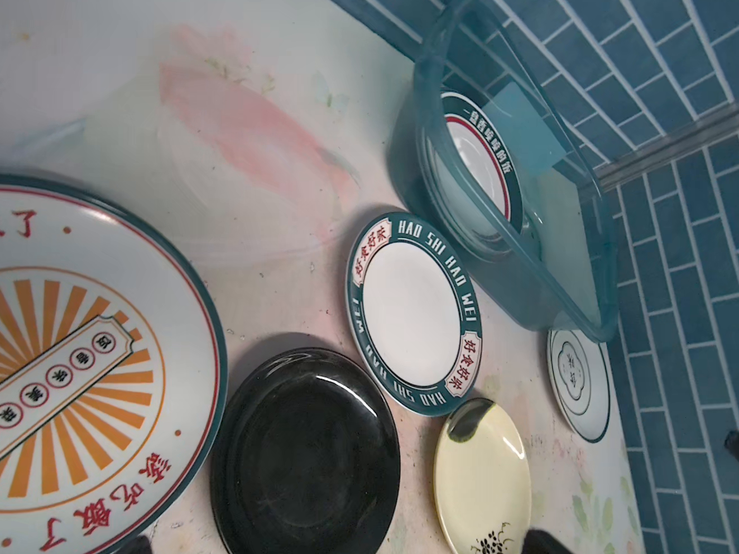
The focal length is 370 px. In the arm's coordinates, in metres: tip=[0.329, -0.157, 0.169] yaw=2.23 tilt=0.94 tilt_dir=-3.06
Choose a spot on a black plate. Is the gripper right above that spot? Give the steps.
Black plate: pixel (303, 486)
Spot straight below the gripper: (174, 498)
Gap right in the image ~ 0.087 m
Gap up in the image ~ 0.000 m
Image right, in the arm's axes = (cos(yaw), sin(yaw)) = (cos(2.23), sin(2.23)) = (-0.612, 0.790)
Image up, in the arm's axes = (-sin(yaw), cos(yaw)) = (-0.790, -0.612)
Move = gap right * image right + gap up * image up = 0.087 * (-0.612, 0.790) + 0.000 * (-0.790, -0.612) = (-0.053, 0.069) m
Goal = tip + move = (0.329, -0.157) + (-0.053, 0.069) = (0.276, -0.088) m
Distance to move = sqrt((-0.053)**2 + 0.069**2) = 0.087 m
Lined up (within 0.02 m)? 0.087 >= 0.02, so no
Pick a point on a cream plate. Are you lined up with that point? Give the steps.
Cream plate: pixel (482, 486)
Spot straight below the gripper: (174, 498)
Gap right in the image ~ 0.298 m
Gap up in the image ~ -0.013 m (measured in the arm's xy plane; from this camera angle, the point appears above the landing spot)
Image right, in the arm's axes = (cos(yaw), sin(yaw)) = (cos(2.23), sin(2.23)) = (-0.612, 0.790)
Image up, in the arm's axes = (-sin(yaw), cos(yaw)) = (-0.790, -0.612)
Move = gap right * image right + gap up * image up = 0.298 * (-0.612, 0.790) + (-0.013) * (-0.790, -0.612) = (-0.172, 0.243) m
Goal = tip + move = (0.329, -0.157) + (-0.172, 0.243) = (0.157, 0.086) m
Distance to move = sqrt((-0.172)**2 + 0.243**2) = 0.298 m
Lined up (within 0.02 m)? 0.298 >= 0.02, so no
